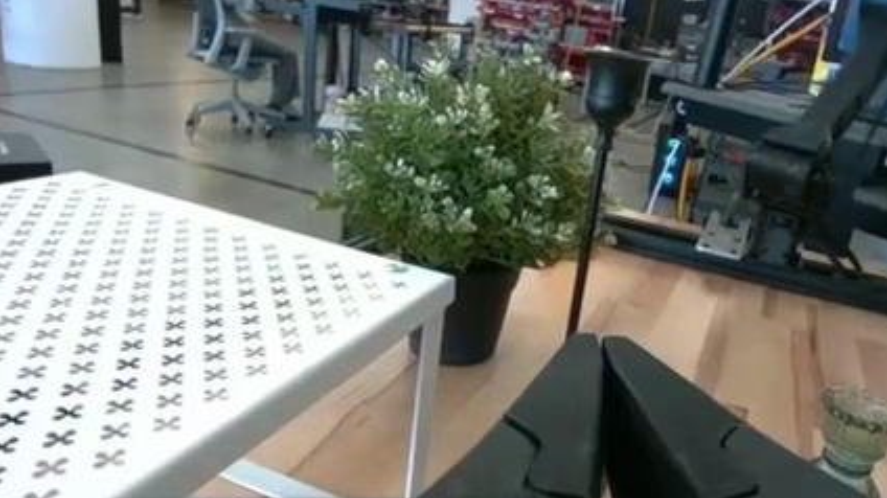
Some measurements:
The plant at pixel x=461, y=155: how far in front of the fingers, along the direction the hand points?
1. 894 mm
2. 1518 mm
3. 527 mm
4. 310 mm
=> 4
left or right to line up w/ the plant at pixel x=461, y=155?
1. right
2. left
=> 2
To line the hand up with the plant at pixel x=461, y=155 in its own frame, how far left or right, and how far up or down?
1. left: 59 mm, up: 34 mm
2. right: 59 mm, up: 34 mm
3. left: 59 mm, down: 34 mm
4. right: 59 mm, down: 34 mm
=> 3
